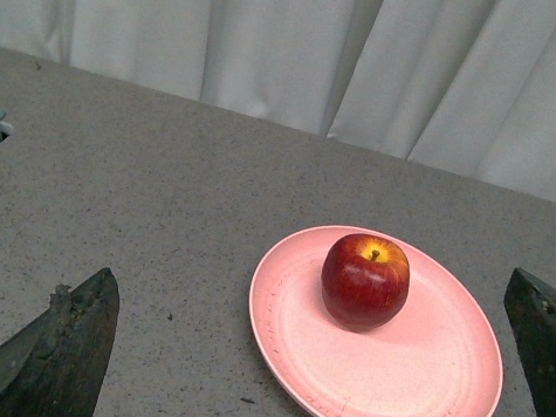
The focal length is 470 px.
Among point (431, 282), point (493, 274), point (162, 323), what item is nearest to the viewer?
point (162, 323)

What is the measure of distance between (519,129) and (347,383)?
0.477 meters

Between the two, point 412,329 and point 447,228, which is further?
point 447,228

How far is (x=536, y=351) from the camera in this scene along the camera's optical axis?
0.090m

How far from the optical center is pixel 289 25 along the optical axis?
613mm

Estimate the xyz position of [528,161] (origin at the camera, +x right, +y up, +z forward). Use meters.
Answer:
(0.365, 0.069, 0.685)

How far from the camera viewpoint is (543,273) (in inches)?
22.35

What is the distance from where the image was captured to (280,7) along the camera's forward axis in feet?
1.984

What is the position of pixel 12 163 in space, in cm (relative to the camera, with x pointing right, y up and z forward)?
(-29.3, 5.0, 50.2)

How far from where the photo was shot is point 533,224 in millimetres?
650

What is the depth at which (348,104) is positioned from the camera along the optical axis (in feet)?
2.172

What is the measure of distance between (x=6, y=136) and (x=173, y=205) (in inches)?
9.65

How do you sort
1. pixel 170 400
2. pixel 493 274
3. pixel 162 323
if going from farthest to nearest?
pixel 493 274 > pixel 162 323 > pixel 170 400

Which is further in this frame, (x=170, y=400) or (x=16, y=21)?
(x=16, y=21)

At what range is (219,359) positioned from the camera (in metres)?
0.375

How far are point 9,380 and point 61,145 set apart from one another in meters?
0.535

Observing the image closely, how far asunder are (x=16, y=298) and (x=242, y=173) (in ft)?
0.953

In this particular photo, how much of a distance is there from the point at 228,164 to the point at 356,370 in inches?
11.92

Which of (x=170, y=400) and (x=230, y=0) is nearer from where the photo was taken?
(x=170, y=400)

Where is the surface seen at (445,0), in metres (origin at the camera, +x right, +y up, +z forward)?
(0.207, 0.257, 0.575)

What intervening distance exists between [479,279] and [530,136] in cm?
26.2

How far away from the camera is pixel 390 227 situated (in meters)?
0.564

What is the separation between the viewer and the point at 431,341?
43.3 centimetres
